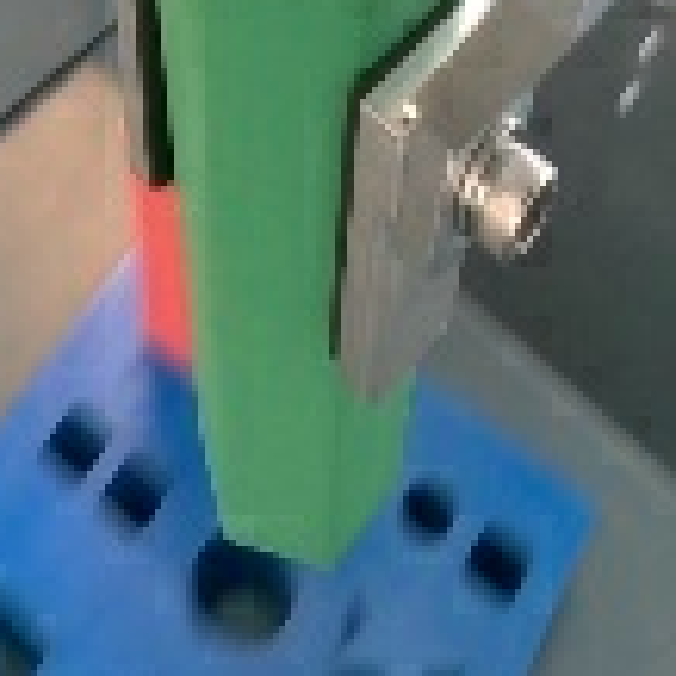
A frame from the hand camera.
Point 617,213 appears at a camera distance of 46.2 centimeters.
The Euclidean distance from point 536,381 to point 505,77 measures 41.3 centimeters.
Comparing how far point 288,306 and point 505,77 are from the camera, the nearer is point 505,77.
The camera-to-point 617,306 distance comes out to 47.9 centimeters.
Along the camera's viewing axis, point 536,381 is 51.3 centimeters out.
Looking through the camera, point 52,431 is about 41.4 centimeters away.
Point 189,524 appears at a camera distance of 39.8 centimeters.
